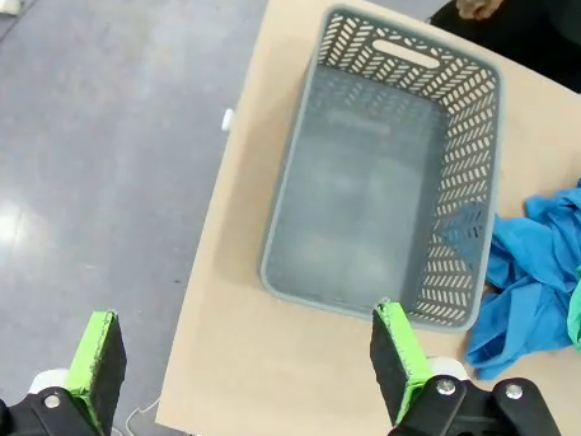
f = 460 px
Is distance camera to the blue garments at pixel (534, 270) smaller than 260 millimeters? no
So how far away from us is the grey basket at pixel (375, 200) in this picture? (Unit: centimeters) 55.3 centimeters
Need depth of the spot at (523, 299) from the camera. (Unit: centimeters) 52.4 centimeters
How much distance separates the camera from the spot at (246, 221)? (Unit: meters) 0.526 meters
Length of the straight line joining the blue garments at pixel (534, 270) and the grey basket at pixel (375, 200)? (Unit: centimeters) 22.9 centimeters
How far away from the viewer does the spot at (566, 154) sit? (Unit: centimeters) 63.0 centimeters
